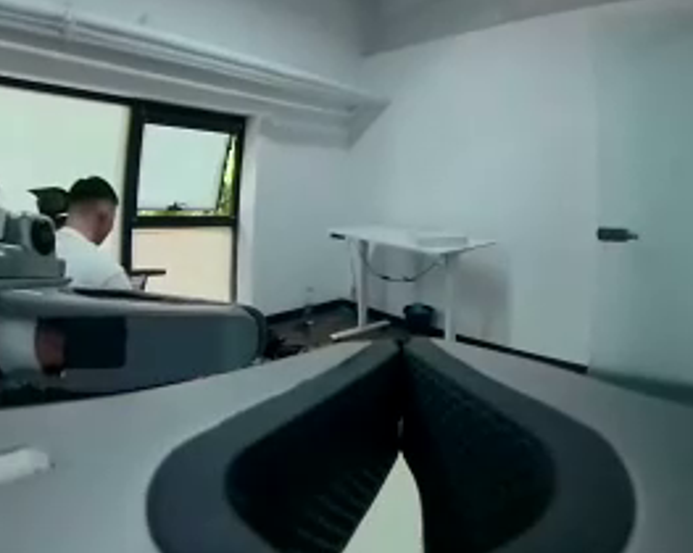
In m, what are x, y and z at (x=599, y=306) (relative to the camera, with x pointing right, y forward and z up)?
(1.415, 2.072, -0.246)

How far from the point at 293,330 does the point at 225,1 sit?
103.10 inches

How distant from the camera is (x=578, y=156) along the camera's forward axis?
82.47 inches

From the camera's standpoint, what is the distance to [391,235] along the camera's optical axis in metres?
2.669

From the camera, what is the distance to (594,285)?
6.789 feet

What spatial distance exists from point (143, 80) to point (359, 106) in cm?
191.8

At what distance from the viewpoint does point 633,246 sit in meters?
1.879

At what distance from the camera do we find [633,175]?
1.797 m

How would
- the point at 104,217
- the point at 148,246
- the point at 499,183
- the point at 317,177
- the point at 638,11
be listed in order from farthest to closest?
the point at 317,177 → the point at 148,246 → the point at 499,183 → the point at 638,11 → the point at 104,217

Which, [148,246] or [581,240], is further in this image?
[148,246]

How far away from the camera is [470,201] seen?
9.006ft

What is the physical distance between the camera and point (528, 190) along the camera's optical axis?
94.43 inches

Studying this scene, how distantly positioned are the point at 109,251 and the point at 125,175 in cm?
55.5

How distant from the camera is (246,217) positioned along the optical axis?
10.617 feet

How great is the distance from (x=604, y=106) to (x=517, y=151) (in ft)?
2.197

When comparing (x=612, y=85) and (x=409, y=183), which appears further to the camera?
(x=409, y=183)

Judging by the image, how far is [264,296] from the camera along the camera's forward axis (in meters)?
3.429

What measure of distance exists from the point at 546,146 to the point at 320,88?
5.562 ft

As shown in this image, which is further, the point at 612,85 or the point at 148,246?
the point at 148,246

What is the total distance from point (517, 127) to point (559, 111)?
0.313 m

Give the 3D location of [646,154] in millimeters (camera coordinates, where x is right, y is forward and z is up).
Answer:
(1618, 1723, 568)

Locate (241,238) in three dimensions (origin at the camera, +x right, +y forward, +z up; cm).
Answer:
(-87.0, 332.6, 29.1)

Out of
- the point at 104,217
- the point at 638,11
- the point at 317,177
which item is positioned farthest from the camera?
the point at 317,177
